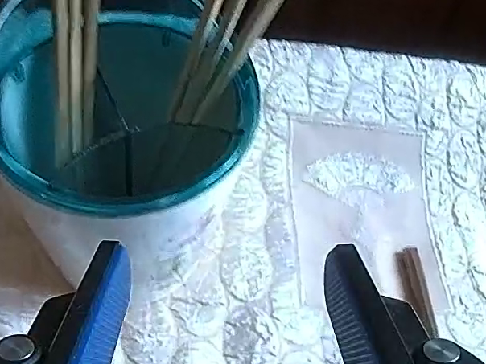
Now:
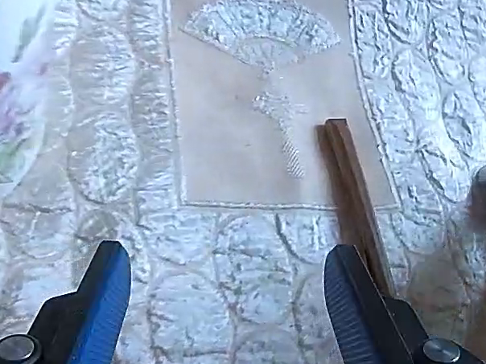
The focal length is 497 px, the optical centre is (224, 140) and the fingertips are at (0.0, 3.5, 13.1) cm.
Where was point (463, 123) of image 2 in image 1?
out of view
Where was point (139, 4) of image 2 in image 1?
[269, 157]
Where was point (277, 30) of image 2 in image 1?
[369, 180]
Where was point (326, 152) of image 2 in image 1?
[401, 271]
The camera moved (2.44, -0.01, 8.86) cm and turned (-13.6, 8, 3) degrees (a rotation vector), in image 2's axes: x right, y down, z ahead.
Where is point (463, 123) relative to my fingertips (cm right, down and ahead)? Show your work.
Same point in image 1: out of view, so can't triangulate
Depth by eye ≈ 25.1 cm
Right of the camera ≈ 13.1 cm
Down from the camera ≈ -0.9 cm
From the fingertips = (right, down, depth) − fingertips = (13.1, -0.9, 25.1) − (0.0, 3.5, 13.1) = (13.1, -4.4, 12.0) cm
Between the fingers? no
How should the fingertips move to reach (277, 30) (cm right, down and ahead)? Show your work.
Same point in image 1: (369, 180)
Lens distortion: too large to triangulate
Depth by eye ≈ 24.7 cm
Right of the camera = (x − centre x) × depth ÷ focal length = (277 − 224) × 24.7 ÷ 497 = 2.6 cm
Down from the camera = (y − centre y) × depth ÷ focal length = (30 − 140) × 24.7 ÷ 497 = -5.5 cm
From the fingertips = (right, down, depth) − fingertips = (2.6, -5.5, 24.7) − (0.0, 3.5, 13.1) = (2.6, -9.0, 11.6) cm
Between the fingers? no
